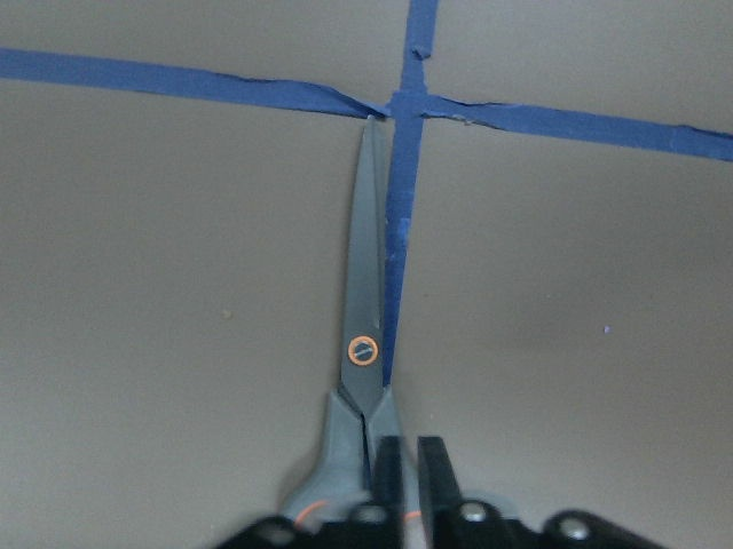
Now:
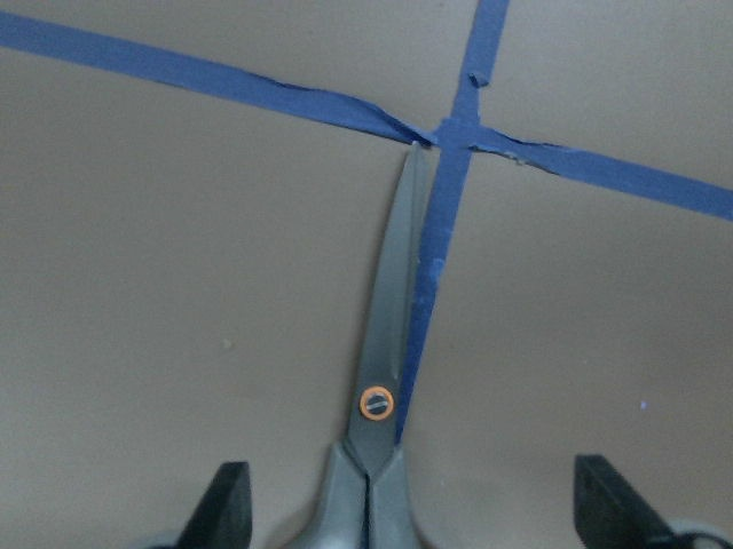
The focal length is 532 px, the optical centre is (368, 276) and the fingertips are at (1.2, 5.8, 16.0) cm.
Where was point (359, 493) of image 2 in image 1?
[357, 431]
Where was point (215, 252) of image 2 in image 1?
[206, 235]
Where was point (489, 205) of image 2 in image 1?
[445, 165]
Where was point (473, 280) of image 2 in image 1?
[438, 234]
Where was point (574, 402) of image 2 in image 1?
[541, 332]
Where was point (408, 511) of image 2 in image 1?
[401, 443]
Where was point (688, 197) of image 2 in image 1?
[628, 135]
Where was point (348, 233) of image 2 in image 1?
[321, 204]
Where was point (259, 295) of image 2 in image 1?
[249, 268]
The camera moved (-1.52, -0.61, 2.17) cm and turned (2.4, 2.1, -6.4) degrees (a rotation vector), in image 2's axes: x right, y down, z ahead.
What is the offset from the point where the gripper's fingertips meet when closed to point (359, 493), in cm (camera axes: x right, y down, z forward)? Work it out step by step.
Match in image 1: (357, 431)
Lens distortion: small
With the camera's turn undone = (357, 431) rotated by (-2.4, -2.1, 6.4) degrees = (318, 452)
Disparity in x = 318 - 359 = -41 px
Pixels from centre = 318 - 368 = -50 px
Depth = (focal length * move right - pixels from centre * move ahead) / disparity = (532 * (-1.52) - (-50) * 2.17) / (-41) = (-808.64 - (-108.5)) / (-41) = -700.14 / (-41) = 17.1 cm
Right of the camera = (x - centre x) * depth / focal length = (359 - 368) * 17.1 / 532 = -0.3 cm
Down from the camera = (y - centre y) * depth / focal length = (493 - 276) * 17.1 / 532 = 7.0 cm
Offset = (right, down, depth) - fingertips = (-0.3, 7.0, 17.1) - (1.2, 5.8, 16.0) = (-1.5, 1.2, 1.1) cm
Between the fingers? maybe
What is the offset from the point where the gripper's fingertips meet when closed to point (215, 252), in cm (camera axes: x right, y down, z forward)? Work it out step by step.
Match in image 1: (206, 235)
Lens distortion: small
With the camera's turn undone = (206, 235) rotated by (-2.4, -2.1, 6.4) degrees = (189, 238)
Disparity in x = 189 - 215 = -26 px
Pixels from centre = 189 - 368 = -179 px
Depth = (focal length * move right - pixels from centre * move ahead) / disparity = (532 * (-1.52) - (-179) * 2.17) / (-26) = (-808.64 - (-388.43)) / (-26) = -420.21 / (-26) = 16.2 cm
Right of the camera = (x - centre x) * depth / focal length = (215 - 368) * 16.2 / 532 = -4.7 cm
Down from the camera = (y - centre y) * depth / focal length = (252 - 276) * 16.2 / 532 = -0.7 cm
Offset = (right, down, depth) - fingertips = (-4.7, -0.7, 16.2) - (1.2, 5.8, 16.0) = (-5.9, -6.5, 0.2) cm
Between the fingers? no
